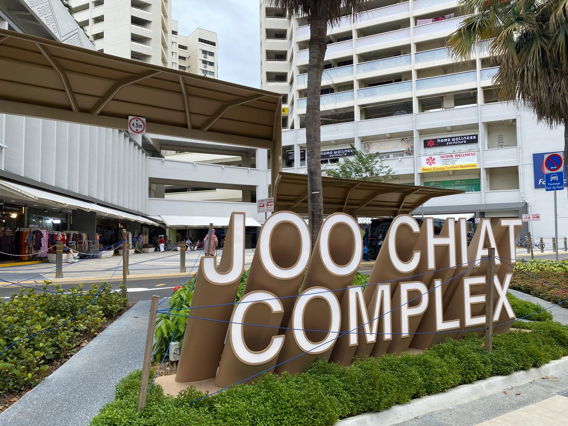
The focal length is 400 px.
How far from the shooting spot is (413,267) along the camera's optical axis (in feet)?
16.6

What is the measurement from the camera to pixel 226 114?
28.1ft

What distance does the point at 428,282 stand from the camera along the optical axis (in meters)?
5.39

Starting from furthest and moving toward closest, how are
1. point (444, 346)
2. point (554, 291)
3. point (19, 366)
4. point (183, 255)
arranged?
point (183, 255) > point (554, 291) > point (444, 346) > point (19, 366)

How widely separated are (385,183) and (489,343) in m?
8.62

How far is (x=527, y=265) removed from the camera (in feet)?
45.0

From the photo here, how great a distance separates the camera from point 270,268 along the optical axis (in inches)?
165

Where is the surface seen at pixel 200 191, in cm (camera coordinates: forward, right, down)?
(5500, -1161, -302)

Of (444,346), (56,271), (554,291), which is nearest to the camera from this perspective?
(444,346)

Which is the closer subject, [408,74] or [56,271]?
[56,271]

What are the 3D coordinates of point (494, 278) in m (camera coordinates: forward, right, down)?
(5.85, 3.09, 0.97)

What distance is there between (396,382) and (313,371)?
2.84ft

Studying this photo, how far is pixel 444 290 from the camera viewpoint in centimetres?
560

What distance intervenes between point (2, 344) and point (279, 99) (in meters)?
5.88

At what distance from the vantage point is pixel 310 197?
8.02 m

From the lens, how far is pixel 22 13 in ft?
60.1

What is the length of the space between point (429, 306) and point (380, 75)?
39277 mm

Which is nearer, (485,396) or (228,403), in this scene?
(228,403)

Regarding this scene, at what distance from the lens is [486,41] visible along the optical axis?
12.9 m

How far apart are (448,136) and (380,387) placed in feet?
129

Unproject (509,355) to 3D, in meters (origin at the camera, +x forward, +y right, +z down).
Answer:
(5.21, 2.96, 1.87)

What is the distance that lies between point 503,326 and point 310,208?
389cm

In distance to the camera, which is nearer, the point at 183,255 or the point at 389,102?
the point at 183,255
